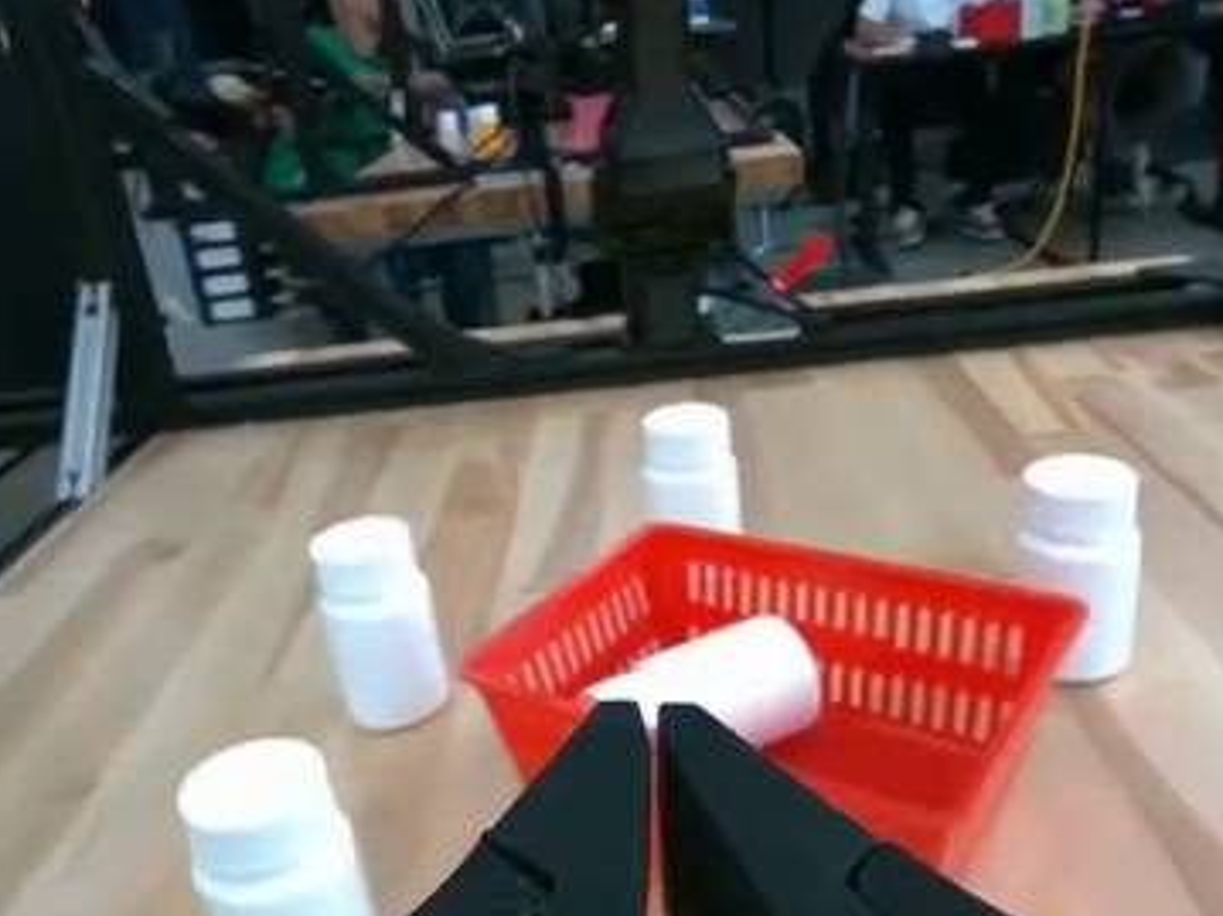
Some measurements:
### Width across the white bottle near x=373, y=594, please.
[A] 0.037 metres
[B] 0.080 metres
[A]

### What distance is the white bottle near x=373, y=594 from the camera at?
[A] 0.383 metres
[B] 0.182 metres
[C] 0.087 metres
[A]

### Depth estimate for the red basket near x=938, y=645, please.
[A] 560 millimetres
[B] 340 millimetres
[B]

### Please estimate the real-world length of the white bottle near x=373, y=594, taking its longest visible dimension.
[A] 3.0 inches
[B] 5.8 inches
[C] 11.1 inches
[A]

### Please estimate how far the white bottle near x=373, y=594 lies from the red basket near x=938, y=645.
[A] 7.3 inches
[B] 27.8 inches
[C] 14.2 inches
[A]

